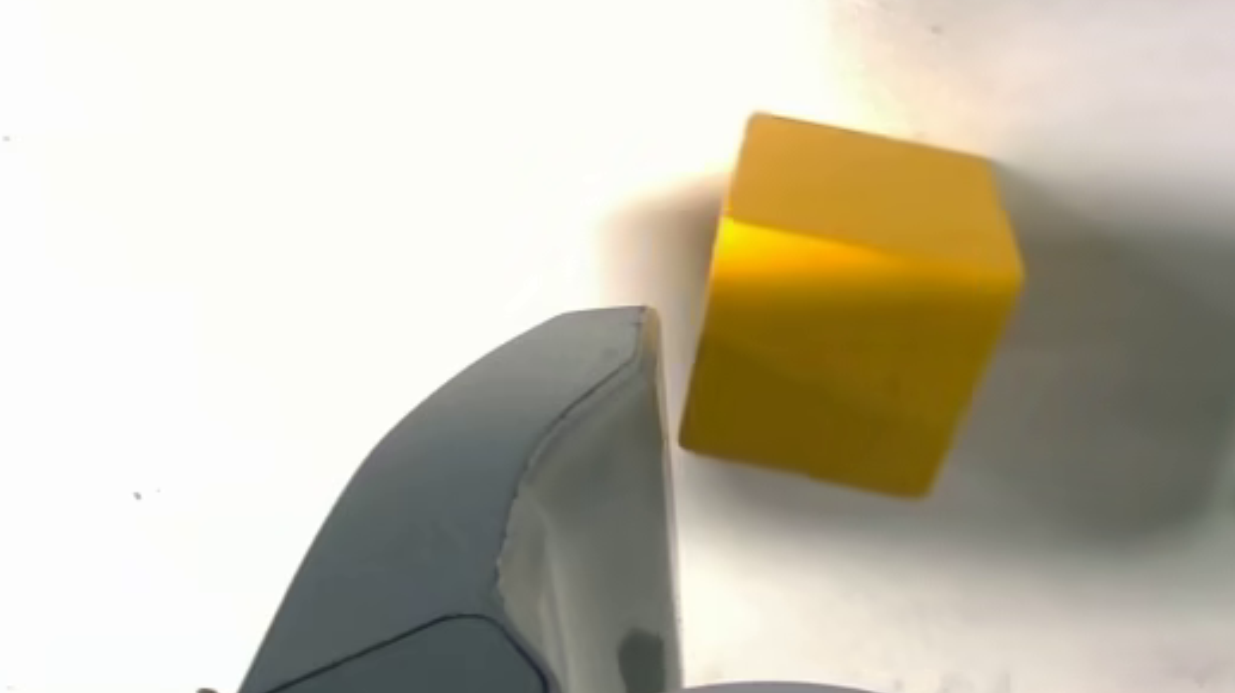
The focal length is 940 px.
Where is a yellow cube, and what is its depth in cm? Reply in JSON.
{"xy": [865, 268], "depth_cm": 12.2}
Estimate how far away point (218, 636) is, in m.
0.27
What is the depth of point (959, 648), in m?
0.22
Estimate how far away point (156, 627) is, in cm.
27.3
